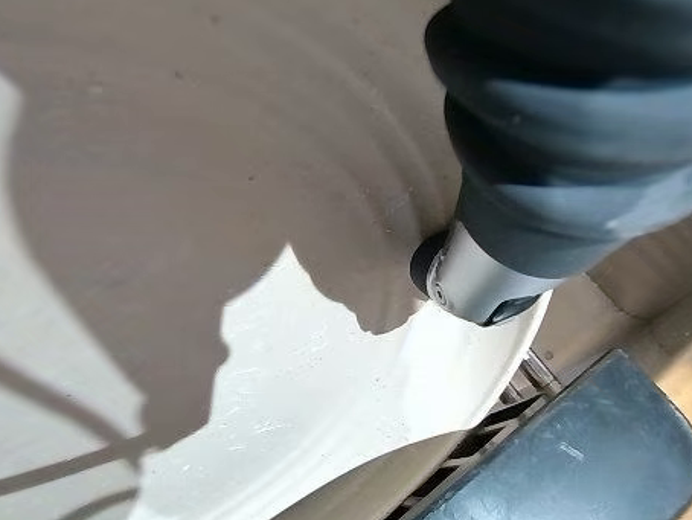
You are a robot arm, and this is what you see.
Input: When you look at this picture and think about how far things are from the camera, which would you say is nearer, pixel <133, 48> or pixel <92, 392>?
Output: pixel <133, 48>
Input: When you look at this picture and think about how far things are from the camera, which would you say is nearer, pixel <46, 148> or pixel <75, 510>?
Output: pixel <46, 148>
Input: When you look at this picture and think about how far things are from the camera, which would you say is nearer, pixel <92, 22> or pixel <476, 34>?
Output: pixel <476, 34>
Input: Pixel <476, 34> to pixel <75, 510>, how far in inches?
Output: 5.9 in
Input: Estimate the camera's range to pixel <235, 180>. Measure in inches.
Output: 4.6 in
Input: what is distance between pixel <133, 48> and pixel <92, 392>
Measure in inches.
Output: 3.4 in
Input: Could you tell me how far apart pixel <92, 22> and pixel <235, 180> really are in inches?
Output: 1.7 in
